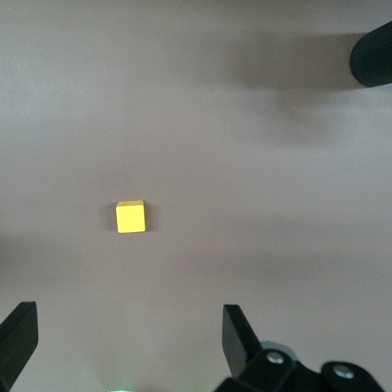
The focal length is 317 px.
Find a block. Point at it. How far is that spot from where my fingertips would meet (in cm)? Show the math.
Where the fingertips would meet: at (133, 312), depth ≈ 16.4 cm
Block: at (129, 216), depth ≈ 56.0 cm
Ahead = object depth - fingertip depth = 56.0 - 16.4 = 39.6 cm
Right of the fingertips ≈ -3.2 cm
Down from the fingertips ≈ -2.7 cm
Straight-line distance = √(ahead² + right² + down²) = √(39.6² + (-3.2)² + (-2.7)²) = 39.8 cm
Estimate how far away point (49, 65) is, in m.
0.57
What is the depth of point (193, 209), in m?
0.62
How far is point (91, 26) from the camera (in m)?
0.56
